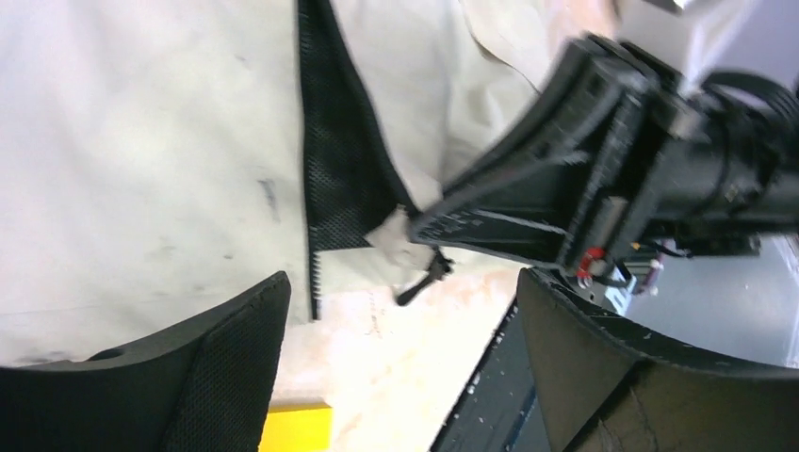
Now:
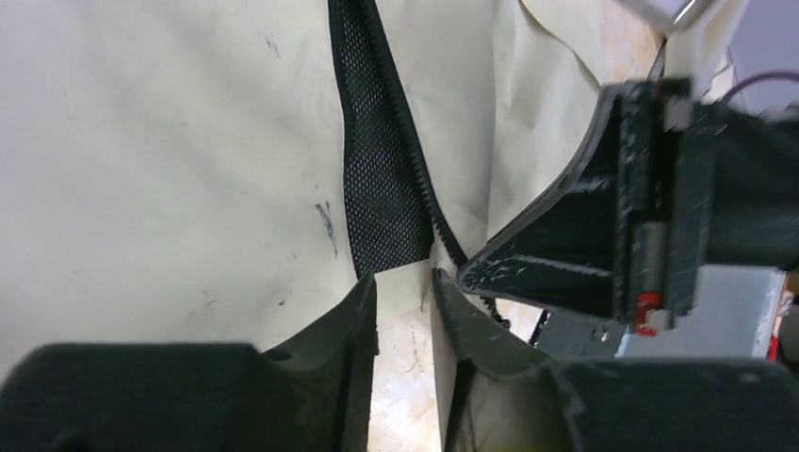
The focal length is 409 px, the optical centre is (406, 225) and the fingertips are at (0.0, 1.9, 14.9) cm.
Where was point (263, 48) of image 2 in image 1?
[236, 61]
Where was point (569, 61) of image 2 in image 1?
[522, 84]
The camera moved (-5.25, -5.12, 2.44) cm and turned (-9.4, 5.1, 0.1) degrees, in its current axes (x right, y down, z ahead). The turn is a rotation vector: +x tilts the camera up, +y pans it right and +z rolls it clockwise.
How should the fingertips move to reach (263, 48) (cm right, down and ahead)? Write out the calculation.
In image 1: (236, 61)
Lens distortion: small
Corrected for the turn = (236, 61) rotated by (9.4, -5.1, -0.1) degrees = (174, -33)
Shift in x = 174 - 263 = -89 px
Pixels from centre = 174 - 406 = -232 px
Depth = (focal length * move right - pixels from centre * move ahead) / shift = (409 * (-5.25) - (-232) * 2.44) / (-89) = (-2147.25 - (-566.08)) / (-89) = -1581.17 / (-89) = 17.8 cm
Right of the camera = (x - centre x) * depth / focal length = (263 - 406) * 17.8 / 409 = -6.2 cm
Down from the camera = (y - centre y) * depth / focal length = (48 - 225) * 17.8 / 409 = -7.7 cm
Offset = (right, down, depth) - fingertips = (-6.2, -7.7, 17.8) - (0.0, 1.9, 14.9) = (-6.2, -9.6, 2.9) cm
If I closed now, would that point be between the fingertips? no
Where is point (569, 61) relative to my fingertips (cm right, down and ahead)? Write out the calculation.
In image 1: (522, 84)
Lens distortion: small
Corrected for the turn = (522, 84) rotated by (9.4, -5.1, -0.1) degrees = (490, 8)
Shift in x = 490 - 569 = -79 px
Pixels from centre = 490 - 406 = 84 px
Depth = (focal length * move right - pixels from centre * move ahead) / shift = (409 * (-5.25) - 84 * 2.44) / (-79) = (-2147.25 - 204.96) / (-79) = -2352.21 / (-79) = 29.8 cm
Right of the camera ≈ 12.1 cm
Down from the camera ≈ -12.2 cm
Offset = (right, down, depth) - fingertips = (12.1, -12.2, 29.8) - (0.0, 1.9, 14.9) = (12.1, -14.1, 14.9) cm
If I closed now, would that point be between the fingertips? no
